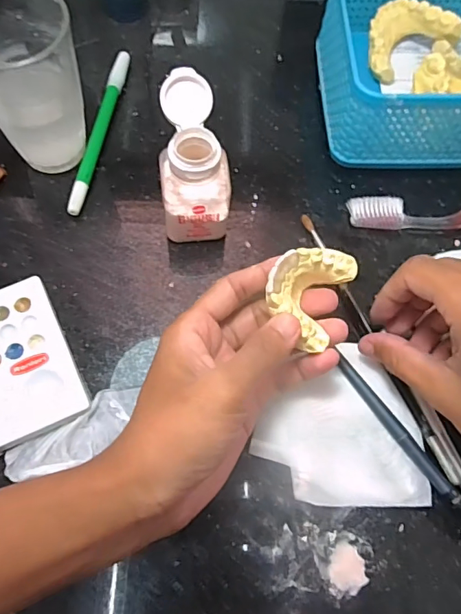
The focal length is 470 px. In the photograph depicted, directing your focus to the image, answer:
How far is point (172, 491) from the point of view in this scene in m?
0.198

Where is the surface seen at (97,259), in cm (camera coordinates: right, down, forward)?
(-8.9, -3.1, 31.1)

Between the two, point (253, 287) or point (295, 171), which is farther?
point (295, 171)

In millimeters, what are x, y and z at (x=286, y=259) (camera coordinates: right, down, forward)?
(29, -24, 249)

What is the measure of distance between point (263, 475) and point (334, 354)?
0.080 metres

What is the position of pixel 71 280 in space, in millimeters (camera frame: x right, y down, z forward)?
(-104, -17, 302)

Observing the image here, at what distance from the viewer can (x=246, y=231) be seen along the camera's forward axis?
0.328m

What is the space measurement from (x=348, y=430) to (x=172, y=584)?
130 millimetres

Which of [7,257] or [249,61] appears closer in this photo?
[7,257]

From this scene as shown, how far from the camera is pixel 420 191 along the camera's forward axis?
35.0 cm

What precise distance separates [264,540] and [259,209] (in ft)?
0.705

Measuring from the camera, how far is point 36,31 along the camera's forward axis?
29.8cm

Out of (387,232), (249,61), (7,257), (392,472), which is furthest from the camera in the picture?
(249,61)

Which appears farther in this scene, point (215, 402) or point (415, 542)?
point (415, 542)

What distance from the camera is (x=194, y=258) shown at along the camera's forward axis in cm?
31.8

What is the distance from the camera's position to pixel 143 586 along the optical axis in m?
0.232

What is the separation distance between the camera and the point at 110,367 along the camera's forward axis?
0.918 ft

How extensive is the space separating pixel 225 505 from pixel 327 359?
3.92 inches

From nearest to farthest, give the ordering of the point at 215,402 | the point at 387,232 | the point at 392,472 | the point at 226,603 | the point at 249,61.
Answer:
1. the point at 215,402
2. the point at 226,603
3. the point at 392,472
4. the point at 387,232
5. the point at 249,61

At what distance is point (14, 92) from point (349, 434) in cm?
28.4

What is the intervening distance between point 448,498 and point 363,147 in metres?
0.229

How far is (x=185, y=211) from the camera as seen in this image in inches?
11.60

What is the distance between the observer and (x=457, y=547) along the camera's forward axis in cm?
25.3
